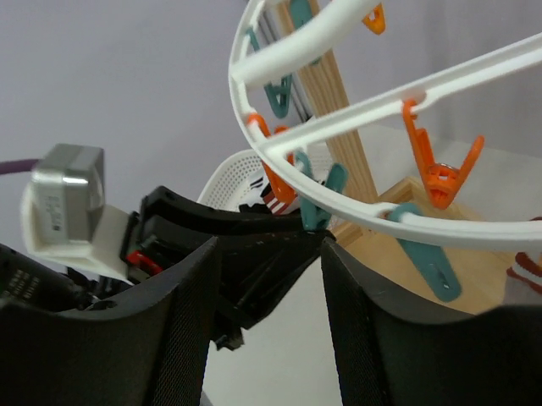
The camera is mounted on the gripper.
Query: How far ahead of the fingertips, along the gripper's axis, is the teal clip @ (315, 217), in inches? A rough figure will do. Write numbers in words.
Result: Two inches
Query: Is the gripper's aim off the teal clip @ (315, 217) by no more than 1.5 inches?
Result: No
